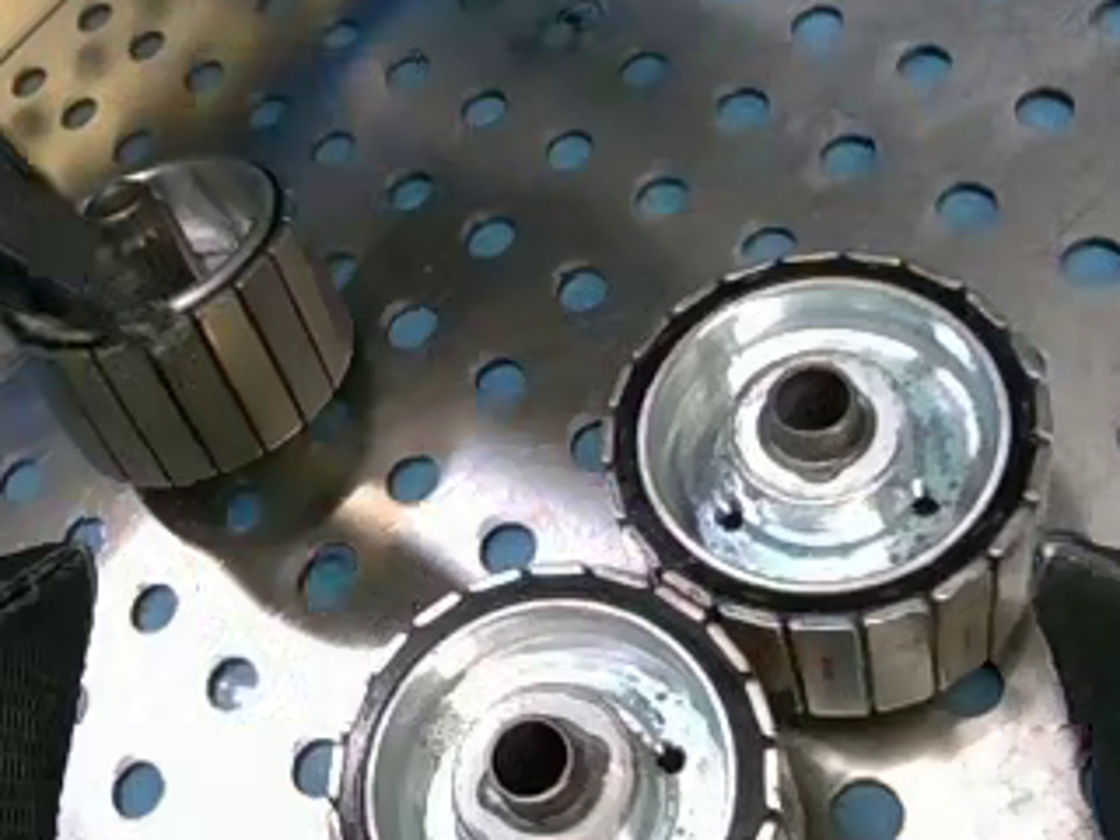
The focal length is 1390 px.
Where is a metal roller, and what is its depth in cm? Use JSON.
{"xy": [827, 446], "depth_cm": 12.1}
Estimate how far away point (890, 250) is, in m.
0.15
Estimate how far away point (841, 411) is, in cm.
12.3
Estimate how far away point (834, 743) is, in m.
0.13
